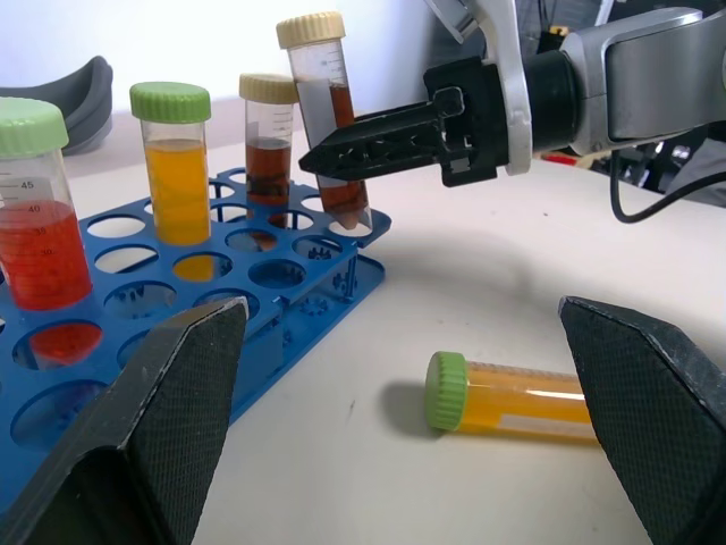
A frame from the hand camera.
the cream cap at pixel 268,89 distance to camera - 24.5cm
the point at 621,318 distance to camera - 8.0cm
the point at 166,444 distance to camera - 6.4cm
